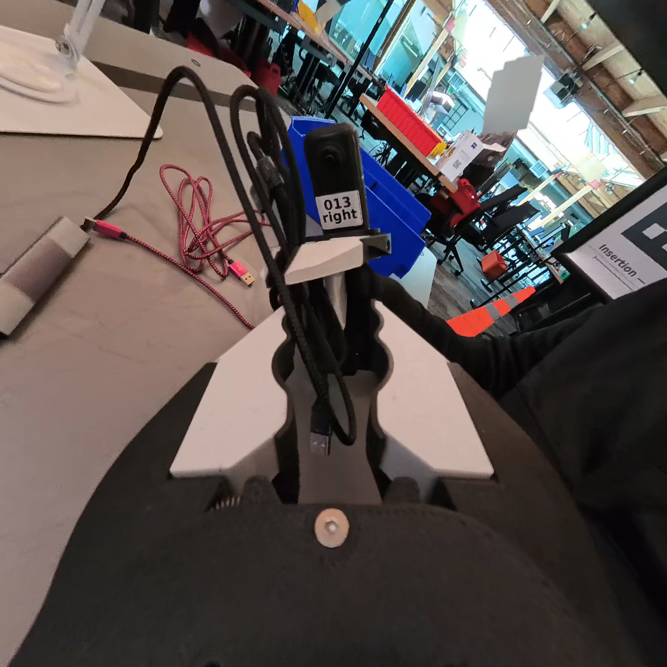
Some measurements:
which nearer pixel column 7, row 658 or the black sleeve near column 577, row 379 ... pixel column 7, row 658
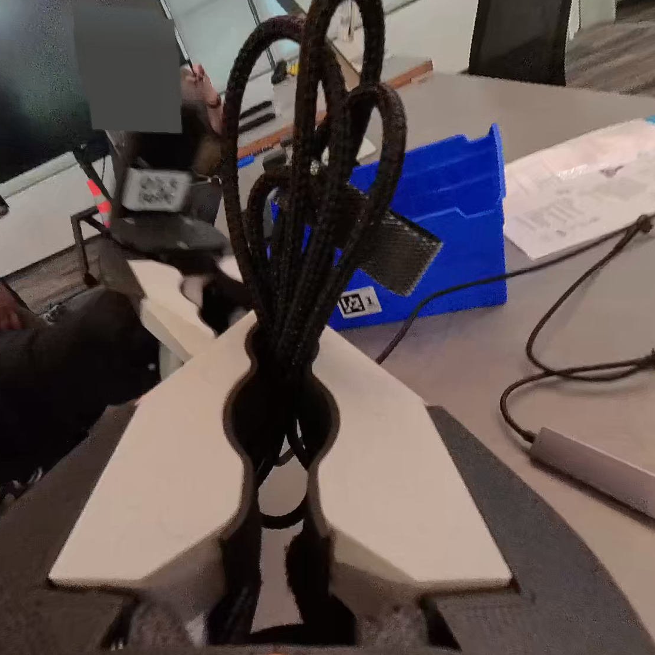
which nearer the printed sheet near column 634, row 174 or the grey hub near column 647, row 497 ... grey hub
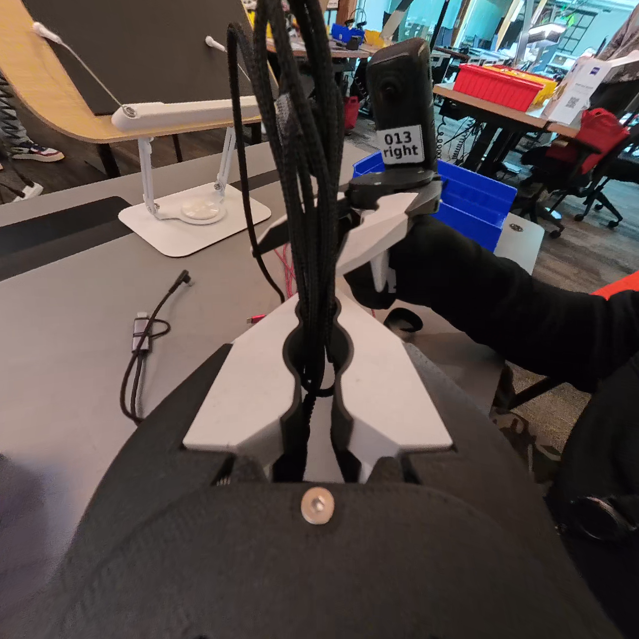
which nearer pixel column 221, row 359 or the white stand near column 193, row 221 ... pixel column 221, row 359
